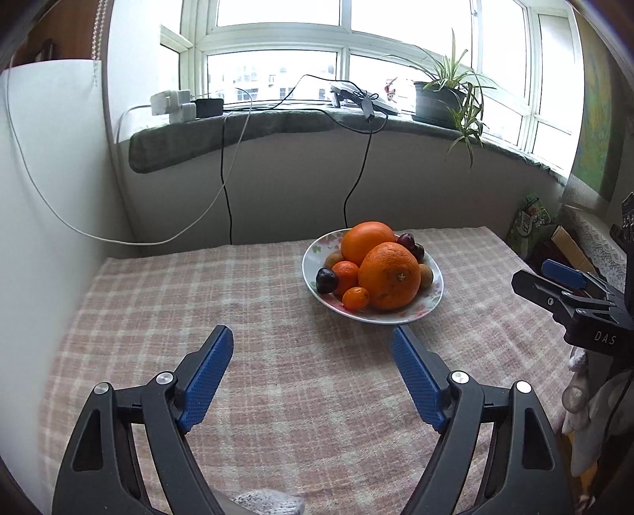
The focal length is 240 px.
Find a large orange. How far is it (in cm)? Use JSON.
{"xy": [388, 276], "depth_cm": 23.6}
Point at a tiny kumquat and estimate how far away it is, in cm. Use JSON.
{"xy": [355, 298], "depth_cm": 23.8}
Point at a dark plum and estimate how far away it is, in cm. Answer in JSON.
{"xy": [326, 280], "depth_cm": 25.1}
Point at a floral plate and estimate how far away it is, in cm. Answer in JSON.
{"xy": [434, 295], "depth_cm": 26.2}
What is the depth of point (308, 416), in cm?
18.0
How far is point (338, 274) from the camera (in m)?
0.27
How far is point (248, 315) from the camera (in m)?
0.27
